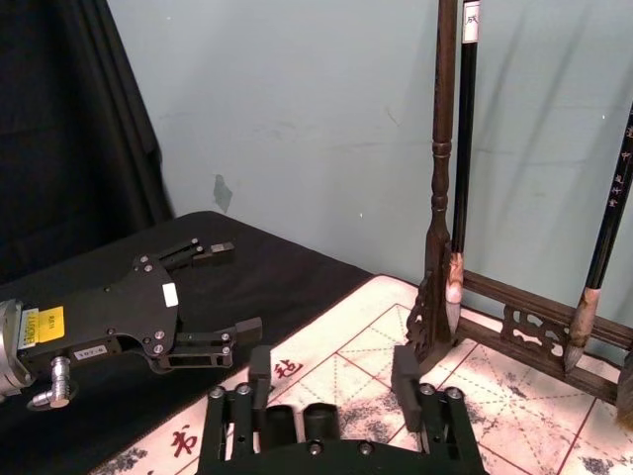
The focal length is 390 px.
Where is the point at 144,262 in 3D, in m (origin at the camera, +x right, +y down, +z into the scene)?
(-0.124, 0.018, 0.285)

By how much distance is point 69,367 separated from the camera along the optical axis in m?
0.243

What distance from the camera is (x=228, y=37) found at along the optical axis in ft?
1.781

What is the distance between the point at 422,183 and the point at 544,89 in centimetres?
14.3

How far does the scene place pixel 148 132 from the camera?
0.827 metres

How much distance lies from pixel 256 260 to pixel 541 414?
0.394 m

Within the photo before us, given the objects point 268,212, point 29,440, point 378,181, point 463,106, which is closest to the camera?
point 463,106

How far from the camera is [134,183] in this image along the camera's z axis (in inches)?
33.16

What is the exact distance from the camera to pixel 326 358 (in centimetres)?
38.3

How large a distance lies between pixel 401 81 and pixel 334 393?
30.5 centimetres

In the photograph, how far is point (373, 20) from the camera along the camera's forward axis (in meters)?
0.384

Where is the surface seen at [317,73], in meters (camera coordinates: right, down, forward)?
(0.004, -0.194, 0.459)

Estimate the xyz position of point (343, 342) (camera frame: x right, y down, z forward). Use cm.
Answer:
(3.0, 10.8, 39.9)

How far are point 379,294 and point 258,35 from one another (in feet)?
1.195

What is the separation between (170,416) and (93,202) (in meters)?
0.654

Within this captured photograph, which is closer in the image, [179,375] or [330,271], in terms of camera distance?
[179,375]

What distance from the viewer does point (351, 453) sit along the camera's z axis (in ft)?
0.337

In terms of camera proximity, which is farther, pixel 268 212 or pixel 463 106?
pixel 268 212

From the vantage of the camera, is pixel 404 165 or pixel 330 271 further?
pixel 330 271

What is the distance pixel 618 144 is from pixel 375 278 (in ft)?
0.930

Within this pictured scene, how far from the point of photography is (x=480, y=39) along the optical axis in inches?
12.57

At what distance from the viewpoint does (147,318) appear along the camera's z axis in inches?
10.14

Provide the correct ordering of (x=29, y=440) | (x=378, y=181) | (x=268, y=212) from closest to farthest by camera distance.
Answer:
(x=29, y=440) < (x=378, y=181) < (x=268, y=212)
